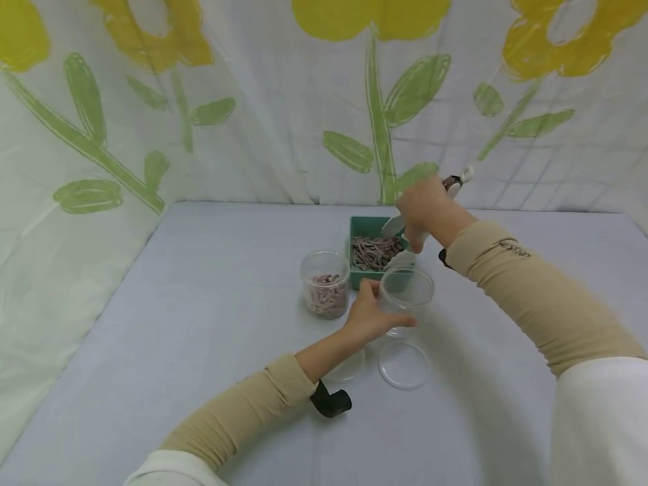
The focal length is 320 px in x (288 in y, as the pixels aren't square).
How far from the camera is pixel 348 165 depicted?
625 mm

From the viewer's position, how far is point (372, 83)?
1.667 feet

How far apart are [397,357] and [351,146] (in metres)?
0.408

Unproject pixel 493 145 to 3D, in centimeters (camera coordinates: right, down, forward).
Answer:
(30.3, -19.4, 57.3)

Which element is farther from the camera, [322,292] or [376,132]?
[376,132]

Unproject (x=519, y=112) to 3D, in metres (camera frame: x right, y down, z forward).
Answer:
(0.320, -0.236, 0.524)

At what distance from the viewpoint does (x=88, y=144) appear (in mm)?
505

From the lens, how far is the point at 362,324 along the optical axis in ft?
1.300

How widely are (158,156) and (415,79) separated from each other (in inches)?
19.84

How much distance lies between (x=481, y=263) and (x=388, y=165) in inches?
14.84

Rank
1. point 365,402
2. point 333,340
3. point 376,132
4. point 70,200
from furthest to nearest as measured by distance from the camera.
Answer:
point 376,132, point 70,200, point 365,402, point 333,340

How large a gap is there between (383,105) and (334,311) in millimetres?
401

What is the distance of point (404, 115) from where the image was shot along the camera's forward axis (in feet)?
1.816

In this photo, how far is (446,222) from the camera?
0.356m

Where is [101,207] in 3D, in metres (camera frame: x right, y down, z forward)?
(-0.383, -0.069, 0.550)

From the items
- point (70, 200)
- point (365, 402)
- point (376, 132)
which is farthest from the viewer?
point (376, 132)

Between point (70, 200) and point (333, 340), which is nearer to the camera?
point (333, 340)

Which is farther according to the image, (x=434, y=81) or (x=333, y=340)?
(x=434, y=81)

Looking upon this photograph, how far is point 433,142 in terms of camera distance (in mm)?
581

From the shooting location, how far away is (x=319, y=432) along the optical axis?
0.416 meters

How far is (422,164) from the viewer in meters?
0.615

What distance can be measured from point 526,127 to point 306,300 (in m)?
0.493

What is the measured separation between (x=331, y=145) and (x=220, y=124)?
0.204 metres
